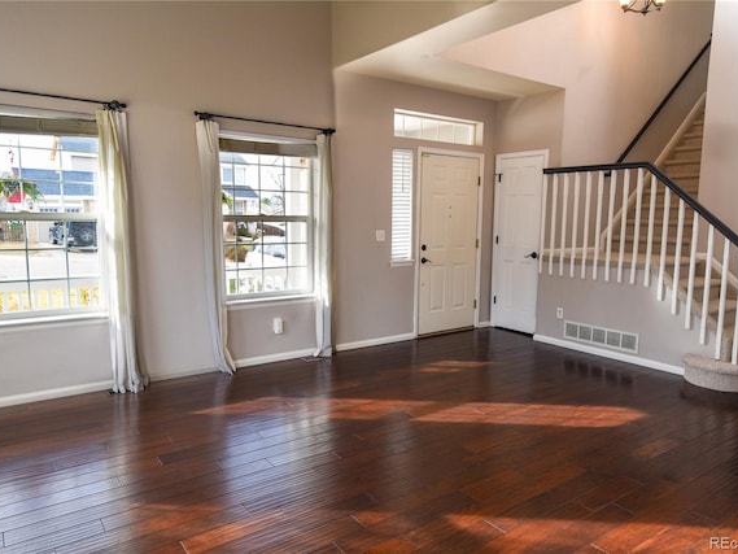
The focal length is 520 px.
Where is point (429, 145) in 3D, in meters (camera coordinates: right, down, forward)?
(0.66, -1.42, 5.62)

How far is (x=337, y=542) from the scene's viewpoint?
2.19m

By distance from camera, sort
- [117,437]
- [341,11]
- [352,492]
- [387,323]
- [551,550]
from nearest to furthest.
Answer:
[551,550]
[352,492]
[117,437]
[341,11]
[387,323]

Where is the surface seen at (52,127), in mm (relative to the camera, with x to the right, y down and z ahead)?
(-2217, -1046, 3686)

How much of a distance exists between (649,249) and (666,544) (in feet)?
10.1

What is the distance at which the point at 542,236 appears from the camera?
5691mm

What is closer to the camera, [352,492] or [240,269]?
[352,492]

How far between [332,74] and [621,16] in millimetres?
3629

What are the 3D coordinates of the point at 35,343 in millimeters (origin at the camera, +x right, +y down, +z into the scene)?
(-2373, 471, 3748)

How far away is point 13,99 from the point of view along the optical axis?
3.52 meters

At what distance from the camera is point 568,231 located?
569 centimetres

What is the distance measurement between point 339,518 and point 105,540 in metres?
0.99

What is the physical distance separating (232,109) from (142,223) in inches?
47.7

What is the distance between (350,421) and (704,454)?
7.01 ft

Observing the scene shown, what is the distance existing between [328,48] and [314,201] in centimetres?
142

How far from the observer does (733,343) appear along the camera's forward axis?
4155 mm

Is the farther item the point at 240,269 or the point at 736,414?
the point at 240,269

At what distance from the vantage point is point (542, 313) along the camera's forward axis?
18.6 feet

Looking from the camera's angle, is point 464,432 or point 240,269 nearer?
point 464,432

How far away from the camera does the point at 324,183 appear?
15.9ft

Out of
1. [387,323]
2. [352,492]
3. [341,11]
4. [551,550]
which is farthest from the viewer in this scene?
[387,323]

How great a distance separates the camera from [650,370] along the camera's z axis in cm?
464

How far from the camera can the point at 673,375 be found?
14.7 feet
